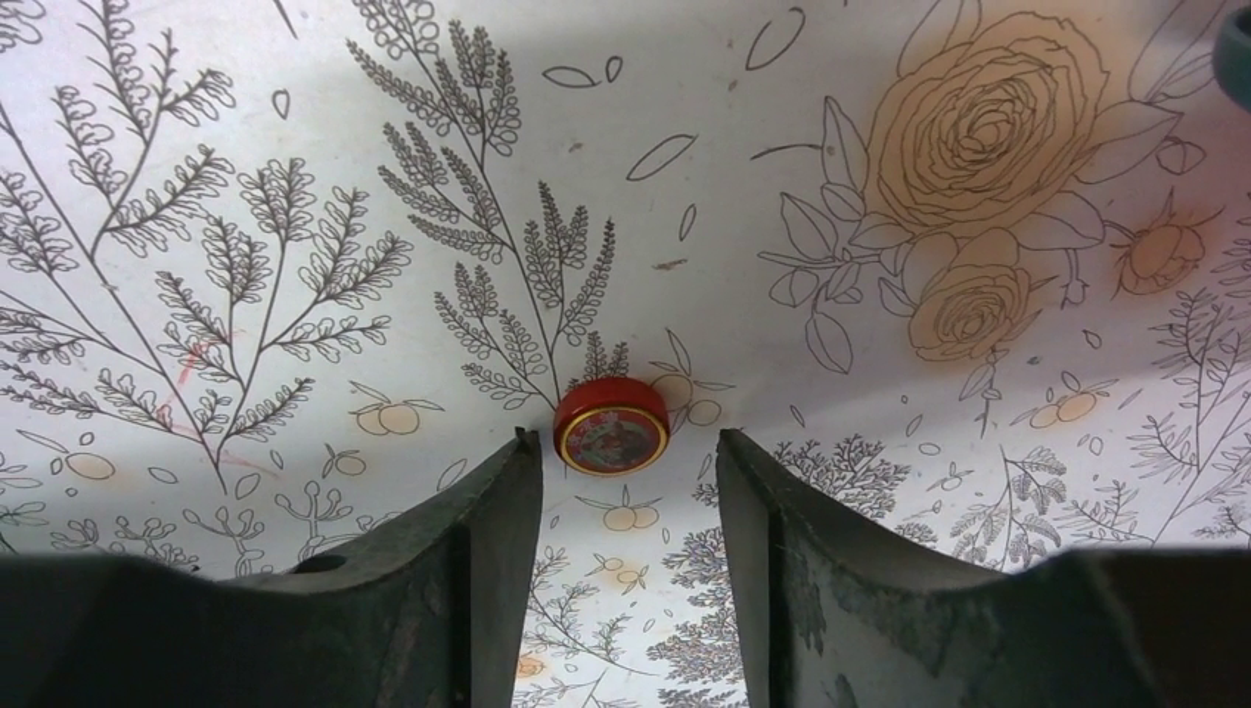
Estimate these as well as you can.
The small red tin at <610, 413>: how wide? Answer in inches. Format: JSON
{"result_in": 1.0}

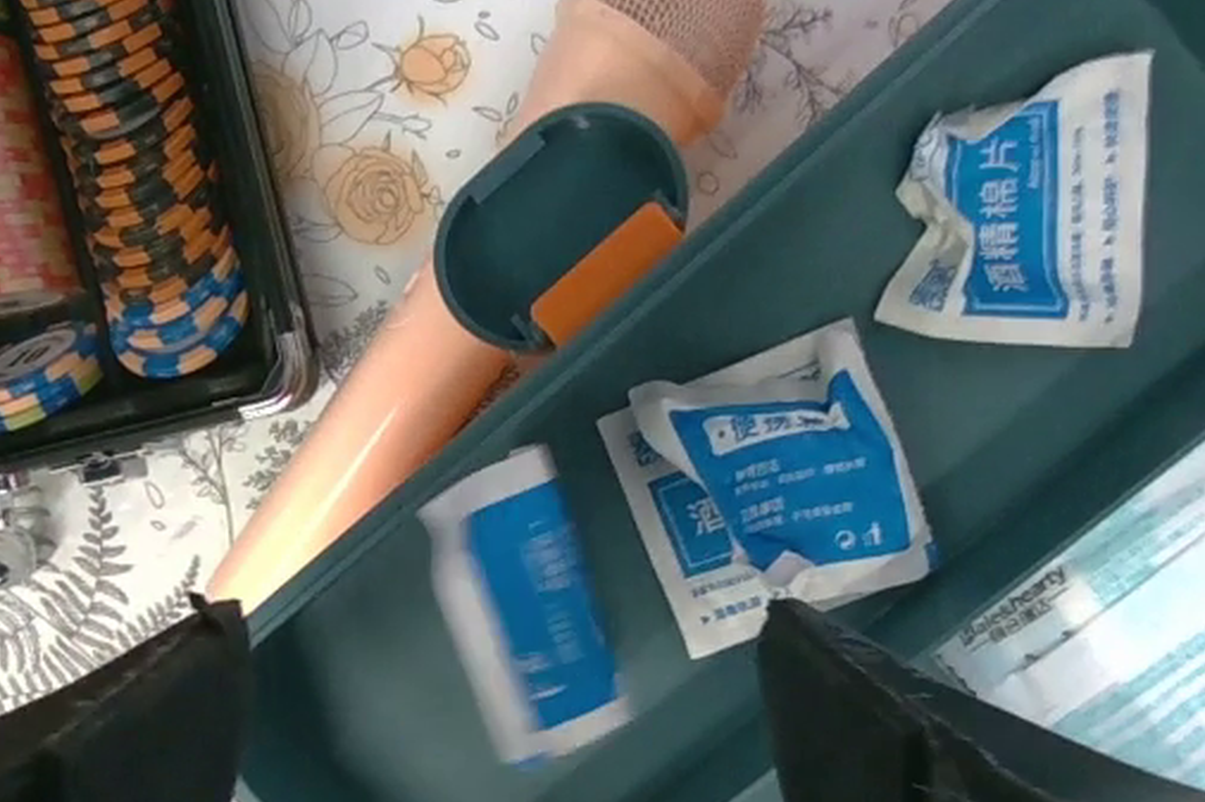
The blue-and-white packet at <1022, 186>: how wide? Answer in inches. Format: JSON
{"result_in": 1.7}

